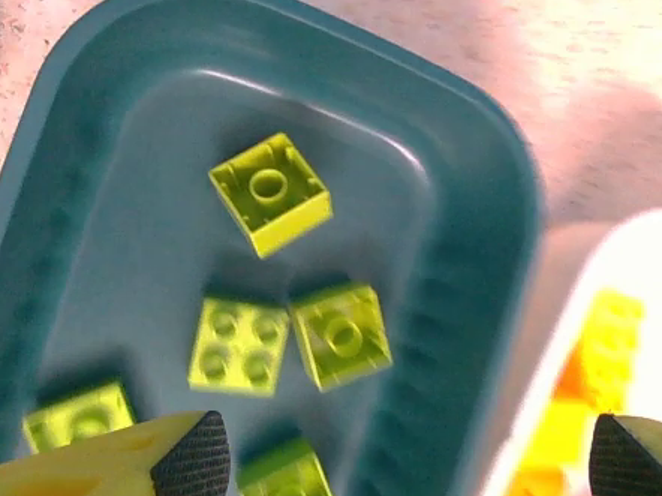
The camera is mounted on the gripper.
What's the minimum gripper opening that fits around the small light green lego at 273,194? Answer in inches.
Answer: Looks like 1.3 in.
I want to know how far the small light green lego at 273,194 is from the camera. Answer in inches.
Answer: Roughly 8.4 in from the viewpoint.
